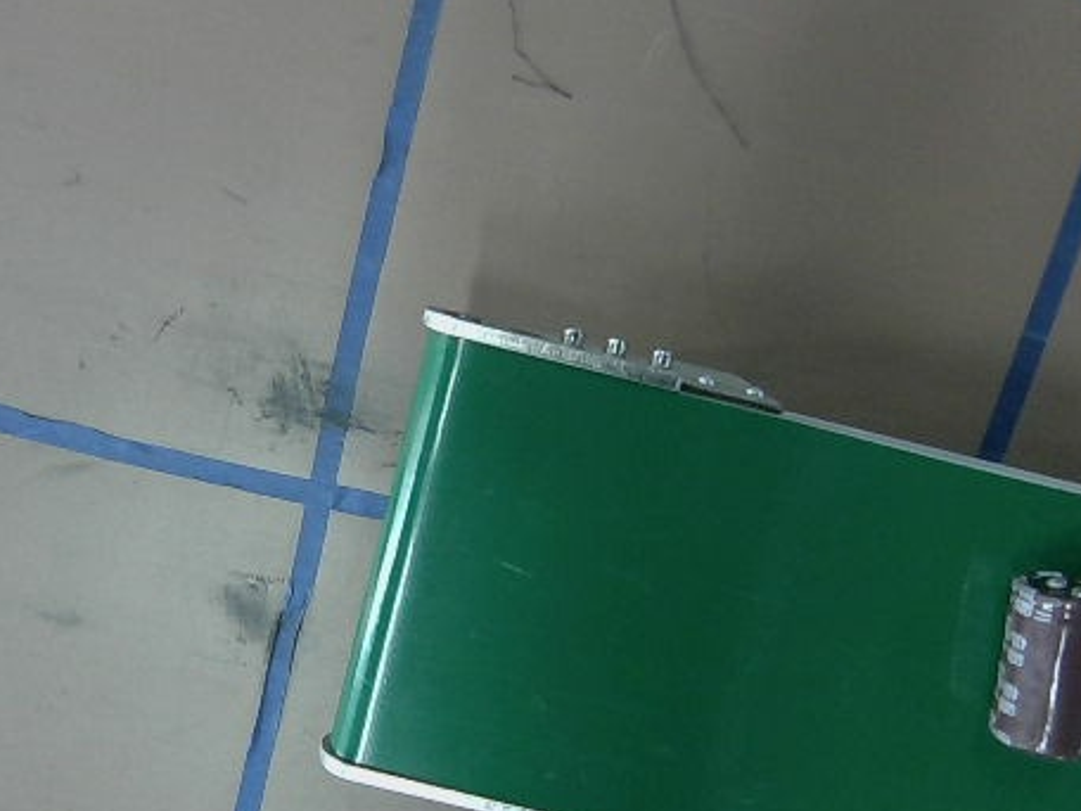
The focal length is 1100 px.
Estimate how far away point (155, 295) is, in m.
0.41
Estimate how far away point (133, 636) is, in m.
0.45
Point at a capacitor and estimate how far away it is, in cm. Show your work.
Pixel: (1063, 617)
Edges: (1040, 756), (1069, 578)
Size in pixels = sqrt((1069 - 1040)^2 + (756 - 578)^2) = 180 px
Actual size ≈ 5.7 cm
Distance = focal length * actual size / size in pixels = 1100 * 5.7 / 180 = 34.8 cm
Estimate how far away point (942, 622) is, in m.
0.36
